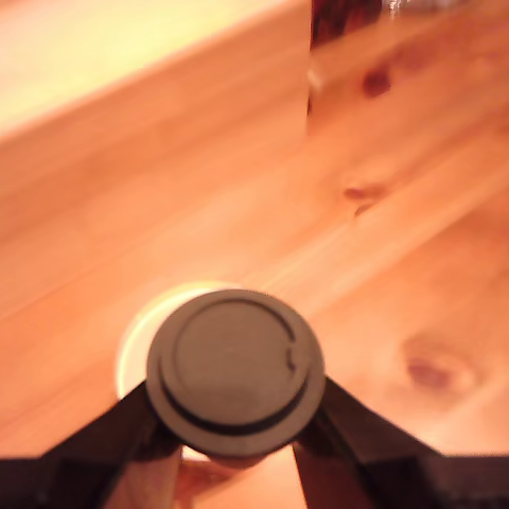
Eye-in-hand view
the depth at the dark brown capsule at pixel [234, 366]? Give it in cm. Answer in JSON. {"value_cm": 9.0}
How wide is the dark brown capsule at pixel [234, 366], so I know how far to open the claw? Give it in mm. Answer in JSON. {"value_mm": 33}
